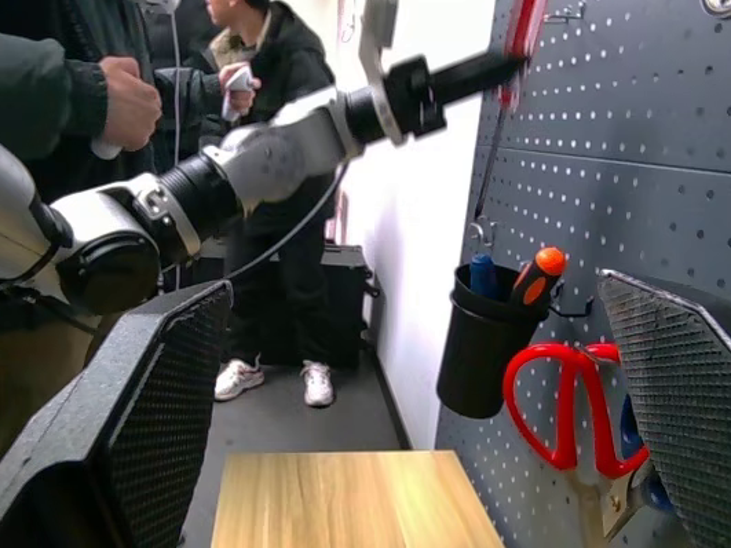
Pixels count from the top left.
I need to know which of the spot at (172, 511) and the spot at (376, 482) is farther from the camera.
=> The spot at (376, 482).
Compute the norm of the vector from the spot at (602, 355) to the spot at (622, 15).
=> 24.9cm.
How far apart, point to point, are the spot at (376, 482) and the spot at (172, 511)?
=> 59.4cm.
